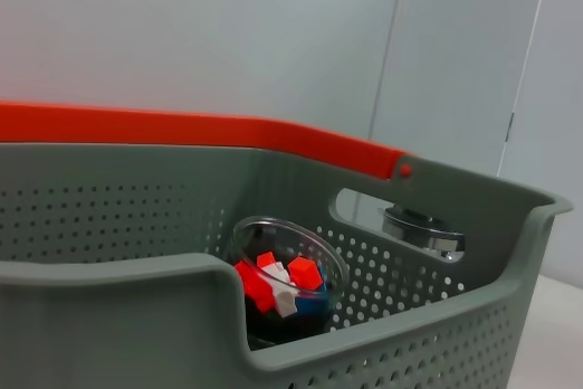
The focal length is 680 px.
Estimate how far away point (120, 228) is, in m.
0.469
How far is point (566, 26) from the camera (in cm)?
92.1
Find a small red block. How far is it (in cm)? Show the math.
Location: (303, 269)
Opposite edges: (292, 260), (318, 286)
Apparent span = sqrt((318 - 292)^2 + (286 - 260)^2) = 37 px
Actual span ≈ 2.2 cm
Distance = focal length * actual span / apparent span = 680 * 2.2 / 37 = 40.4 cm
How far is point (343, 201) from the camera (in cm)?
69.0
